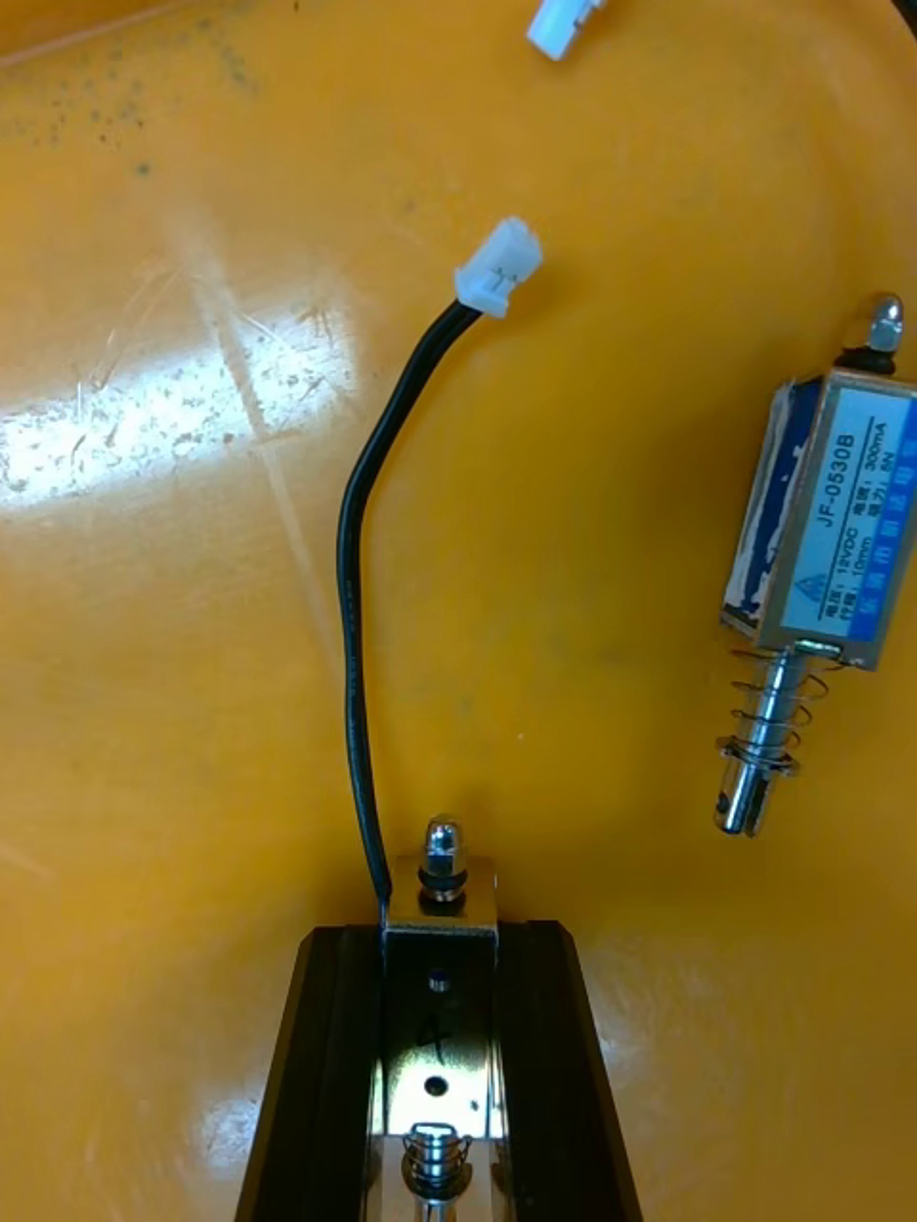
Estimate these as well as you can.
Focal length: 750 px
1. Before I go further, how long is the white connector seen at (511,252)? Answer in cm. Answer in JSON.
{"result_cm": 1.1}
